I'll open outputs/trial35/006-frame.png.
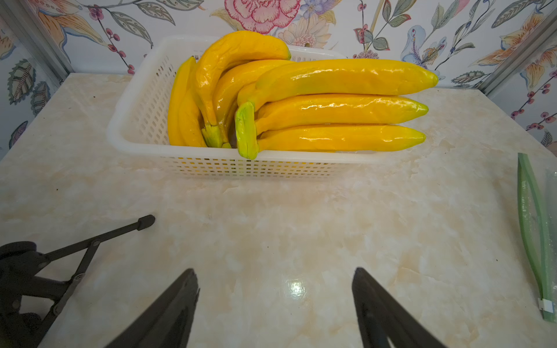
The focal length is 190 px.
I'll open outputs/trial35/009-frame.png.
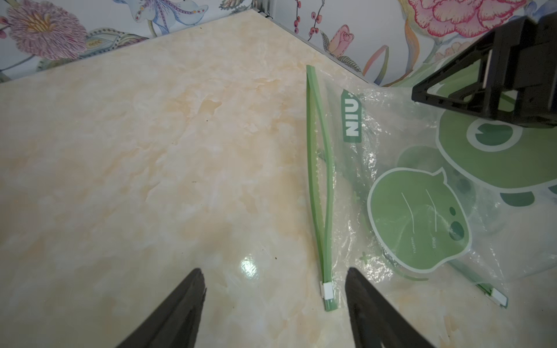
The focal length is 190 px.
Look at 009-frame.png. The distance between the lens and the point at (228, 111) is 12.2 inches.
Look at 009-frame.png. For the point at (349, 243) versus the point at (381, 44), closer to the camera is the point at (349, 243).
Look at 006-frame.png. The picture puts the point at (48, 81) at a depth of 16.6 inches.
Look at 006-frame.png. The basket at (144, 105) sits 10.4 inches from the camera.
